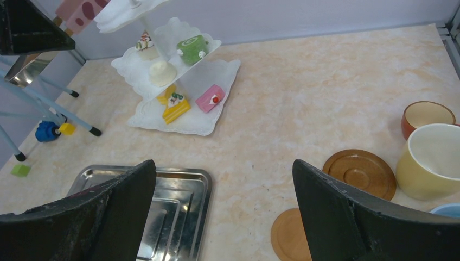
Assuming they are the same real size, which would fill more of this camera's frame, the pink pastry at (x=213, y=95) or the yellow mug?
The yellow mug
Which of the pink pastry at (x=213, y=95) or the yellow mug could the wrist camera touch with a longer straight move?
The pink pastry
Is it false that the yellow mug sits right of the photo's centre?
No
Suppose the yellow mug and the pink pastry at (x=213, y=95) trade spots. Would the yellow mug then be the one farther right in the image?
No
